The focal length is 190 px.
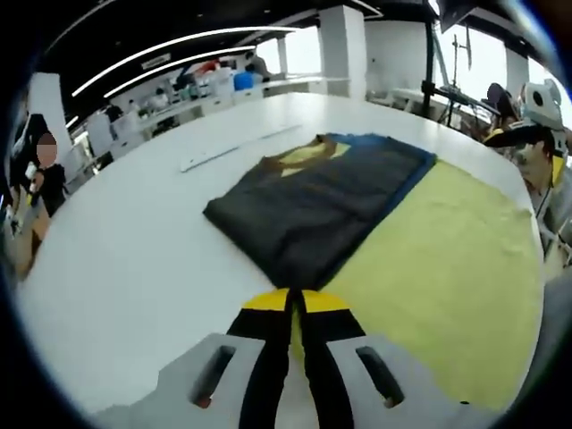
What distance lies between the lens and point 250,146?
352 mm

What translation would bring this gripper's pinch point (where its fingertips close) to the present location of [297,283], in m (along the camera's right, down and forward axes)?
(0.005, 0.000, 0.001)

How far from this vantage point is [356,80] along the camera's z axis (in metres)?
3.242

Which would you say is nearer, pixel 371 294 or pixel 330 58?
pixel 371 294

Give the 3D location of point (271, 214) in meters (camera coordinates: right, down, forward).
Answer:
(-0.022, 0.004, 0.183)

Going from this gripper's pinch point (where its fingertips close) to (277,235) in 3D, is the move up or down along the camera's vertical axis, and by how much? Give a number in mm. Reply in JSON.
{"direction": "up", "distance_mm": 29}

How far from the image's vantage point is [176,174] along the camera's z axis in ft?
0.989

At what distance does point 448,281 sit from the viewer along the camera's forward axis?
111 millimetres

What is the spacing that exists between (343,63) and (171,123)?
4.142 metres

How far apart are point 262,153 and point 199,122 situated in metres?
0.528

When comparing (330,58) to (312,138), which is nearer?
(312,138)

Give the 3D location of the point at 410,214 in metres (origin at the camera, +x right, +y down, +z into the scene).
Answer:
(0.124, 0.005, 0.174)

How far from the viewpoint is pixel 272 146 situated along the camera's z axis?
0.338 meters

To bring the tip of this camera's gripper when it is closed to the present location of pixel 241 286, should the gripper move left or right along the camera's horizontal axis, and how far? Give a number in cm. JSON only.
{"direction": "left", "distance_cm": 3.8}

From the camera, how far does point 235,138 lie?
15.62 inches

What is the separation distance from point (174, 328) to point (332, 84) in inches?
162.66

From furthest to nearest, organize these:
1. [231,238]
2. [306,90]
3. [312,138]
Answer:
1. [306,90]
2. [312,138]
3. [231,238]

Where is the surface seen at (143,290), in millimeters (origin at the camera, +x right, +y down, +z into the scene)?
(-147, 77, 129)

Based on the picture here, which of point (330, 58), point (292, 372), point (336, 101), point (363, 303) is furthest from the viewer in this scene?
point (330, 58)

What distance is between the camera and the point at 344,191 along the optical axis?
20.4 cm

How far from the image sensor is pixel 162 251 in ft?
0.546

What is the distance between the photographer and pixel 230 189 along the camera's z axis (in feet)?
0.773

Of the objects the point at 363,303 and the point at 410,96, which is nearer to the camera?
the point at 363,303

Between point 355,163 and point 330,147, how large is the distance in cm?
6.3

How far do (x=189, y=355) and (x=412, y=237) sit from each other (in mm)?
186

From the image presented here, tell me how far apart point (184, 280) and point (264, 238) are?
0.274 feet

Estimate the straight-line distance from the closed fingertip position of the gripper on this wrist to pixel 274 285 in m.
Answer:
0.015
